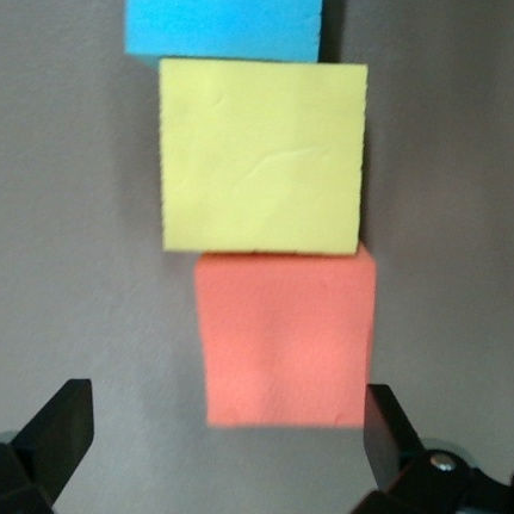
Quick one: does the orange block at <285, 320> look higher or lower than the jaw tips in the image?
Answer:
higher
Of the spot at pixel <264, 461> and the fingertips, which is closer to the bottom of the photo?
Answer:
the spot at pixel <264, 461>
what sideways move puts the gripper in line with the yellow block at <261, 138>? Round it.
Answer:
1 centimetre to the right
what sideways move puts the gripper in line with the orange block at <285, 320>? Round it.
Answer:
2 centimetres to the right
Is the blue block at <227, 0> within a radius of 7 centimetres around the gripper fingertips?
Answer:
no
